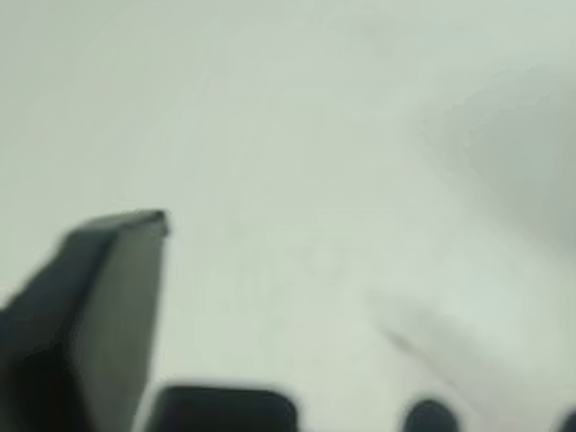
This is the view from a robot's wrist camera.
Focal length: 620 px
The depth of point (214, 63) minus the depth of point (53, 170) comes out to -80 mm.
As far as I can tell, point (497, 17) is 130 mm from the camera.
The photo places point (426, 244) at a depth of 148 mm.
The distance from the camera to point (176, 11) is 208 mm.
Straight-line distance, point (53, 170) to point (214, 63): 113 mm.
